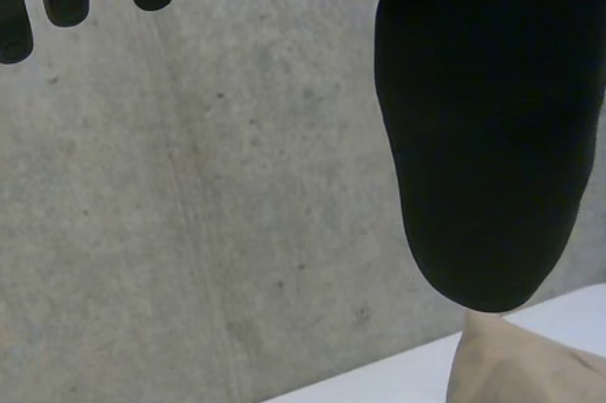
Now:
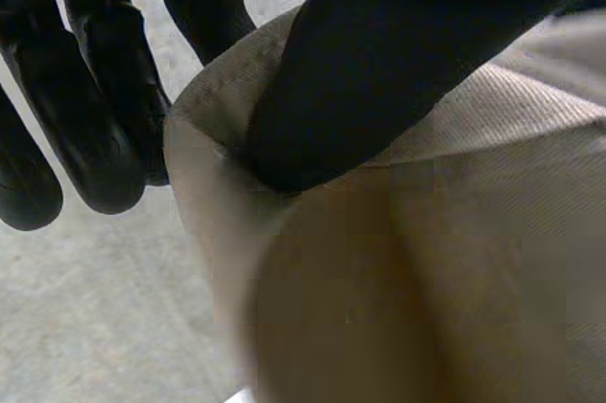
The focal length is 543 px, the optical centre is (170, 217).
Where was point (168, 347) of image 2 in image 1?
[201, 341]
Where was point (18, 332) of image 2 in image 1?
[66, 283]
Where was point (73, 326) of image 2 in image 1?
[119, 294]
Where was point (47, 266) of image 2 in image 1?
[112, 229]
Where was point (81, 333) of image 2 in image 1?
[124, 303]
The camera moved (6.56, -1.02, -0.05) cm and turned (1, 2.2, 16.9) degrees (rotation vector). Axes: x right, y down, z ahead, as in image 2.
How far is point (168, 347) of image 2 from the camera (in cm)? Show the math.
Same point in image 1: (201, 341)
Lens distortion: small
Corrected for the turn = (201, 341) rotated by (-1, -2.2, -16.9) degrees = (217, 339)
Disparity in x = 217 - 168 = 49 px
Pixels from centre = 217 - 170 = 47 px
Depth = (focal length · move right - pixels from centre · move ahead) / disparity = (543 · 6.56 - 47 · (-0.05)) / 49 = (3562.08 - (-2.35)) / 49 = 3564.43 / 49 = 72.7 cm
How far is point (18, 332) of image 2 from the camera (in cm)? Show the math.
Same point in image 1: (66, 283)
Lens distortion: small
Corrected for the turn = (66, 283) rotated by (-1, -2.2, -16.9) degrees = (70, 324)
Disparity in x = 70 - 18 = 52 px
Pixels from centre = 70 - 170 = -100 px
Depth = (focal length · move right - pixels from centre · move ahead) / disparity = (543 · 6.56 - (-100) · (-0.05)) / 52 = (3562.08 - 5) / 52 = 3557.08 / 52 = 68.4 cm
